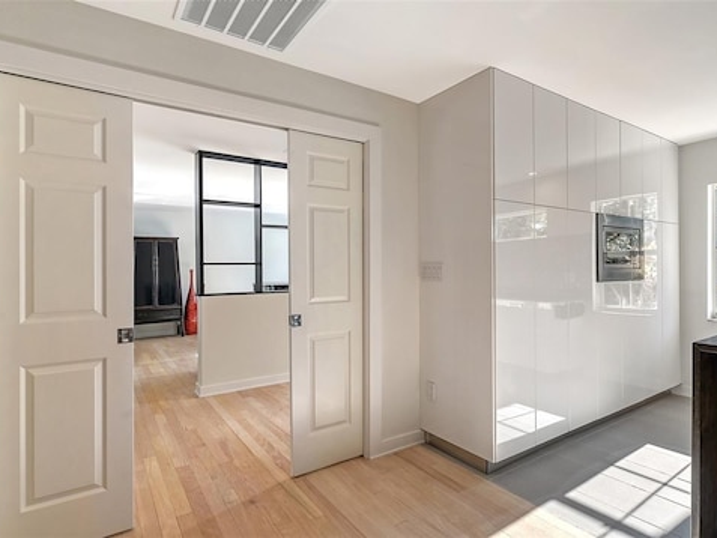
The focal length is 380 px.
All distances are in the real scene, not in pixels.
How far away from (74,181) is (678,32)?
10.4ft

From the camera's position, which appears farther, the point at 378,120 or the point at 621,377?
the point at 621,377

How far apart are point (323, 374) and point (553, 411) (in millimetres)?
1635

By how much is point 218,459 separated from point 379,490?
1178 mm

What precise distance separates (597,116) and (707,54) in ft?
2.65

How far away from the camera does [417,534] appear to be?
1.88m

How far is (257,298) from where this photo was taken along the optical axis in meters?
4.39

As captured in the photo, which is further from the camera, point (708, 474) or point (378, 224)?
point (378, 224)

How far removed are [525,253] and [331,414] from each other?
1.69 m

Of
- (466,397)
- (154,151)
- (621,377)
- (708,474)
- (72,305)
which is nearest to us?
(708,474)

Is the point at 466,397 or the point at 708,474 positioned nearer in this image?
the point at 708,474

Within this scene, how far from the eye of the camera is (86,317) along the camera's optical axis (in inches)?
73.7

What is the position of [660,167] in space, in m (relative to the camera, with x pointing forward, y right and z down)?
(3.66, 2.96, -0.99)

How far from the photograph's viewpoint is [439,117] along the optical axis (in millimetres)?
2725

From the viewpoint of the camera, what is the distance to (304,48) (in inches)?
86.0

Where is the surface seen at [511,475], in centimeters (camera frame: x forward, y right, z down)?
(239, 97, 131)

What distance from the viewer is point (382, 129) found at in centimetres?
273

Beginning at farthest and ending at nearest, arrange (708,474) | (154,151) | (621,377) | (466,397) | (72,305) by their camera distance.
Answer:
(154,151) → (621,377) → (466,397) → (72,305) → (708,474)

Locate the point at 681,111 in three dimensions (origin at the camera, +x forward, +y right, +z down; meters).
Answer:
(3.03, 2.62, -1.27)

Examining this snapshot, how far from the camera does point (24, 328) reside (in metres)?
1.75

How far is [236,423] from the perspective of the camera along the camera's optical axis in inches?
131

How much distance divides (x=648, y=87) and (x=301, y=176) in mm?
2500

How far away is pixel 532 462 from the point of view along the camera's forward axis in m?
2.54
